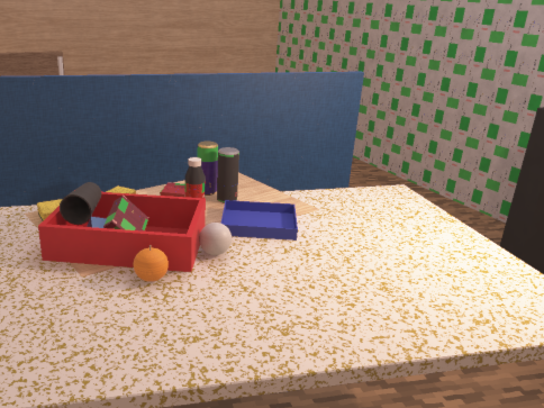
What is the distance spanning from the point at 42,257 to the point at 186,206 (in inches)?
12.74

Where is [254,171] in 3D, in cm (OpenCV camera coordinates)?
(-6.3, -10.8, 177.8)

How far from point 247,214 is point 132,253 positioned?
363mm

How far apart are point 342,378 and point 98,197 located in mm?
626

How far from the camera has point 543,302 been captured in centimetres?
100.2

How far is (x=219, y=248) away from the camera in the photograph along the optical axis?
1044 mm

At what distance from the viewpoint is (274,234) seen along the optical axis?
3.808 feet

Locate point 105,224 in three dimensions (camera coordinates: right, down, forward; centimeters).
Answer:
(-33.1, 4.0, 101.4)

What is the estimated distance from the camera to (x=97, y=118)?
1.552 meters

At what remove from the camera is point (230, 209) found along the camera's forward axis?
1.294 m

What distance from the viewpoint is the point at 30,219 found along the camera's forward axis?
116.8 cm

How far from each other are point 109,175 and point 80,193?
2.018ft

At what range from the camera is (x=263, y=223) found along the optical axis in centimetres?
123.4

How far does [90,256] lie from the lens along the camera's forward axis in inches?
39.06

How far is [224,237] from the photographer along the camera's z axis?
1.044 meters

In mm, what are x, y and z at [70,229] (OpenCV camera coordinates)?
(-386, 49, 971)
